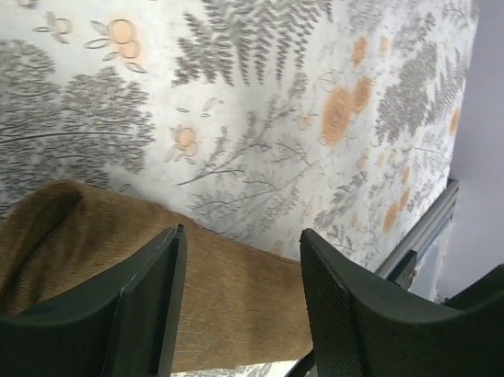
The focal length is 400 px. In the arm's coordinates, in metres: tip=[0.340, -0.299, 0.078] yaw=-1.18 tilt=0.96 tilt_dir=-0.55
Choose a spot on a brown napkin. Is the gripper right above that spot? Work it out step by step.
Brown napkin: at (76, 226)
Where the gripper would land: (138, 189)
Offset right in the picture ≈ -0.035 m
Offset up in the picture ≈ -0.004 m
Picture right, in the arm's axes = (cos(yaw), sin(yaw)) = (cos(-1.18), sin(-1.18)) = (0.381, -0.925)
Picture up, in the arm's axes = (-sin(yaw), cos(yaw)) = (0.925, 0.381)
Move = offset right × picture right + offset up × picture up = -0.035 × (0.381, -0.925) + (-0.004) × (0.925, 0.381) = (-0.017, 0.031) m
Goal = tip + move = (0.340, -0.299) + (-0.017, 0.031) = (0.323, -0.268) m
Distance to move = √((-0.017)² + 0.031²) = 0.035 m
Lined up (within 0.02 m)? 0.035 ≥ 0.02, so no
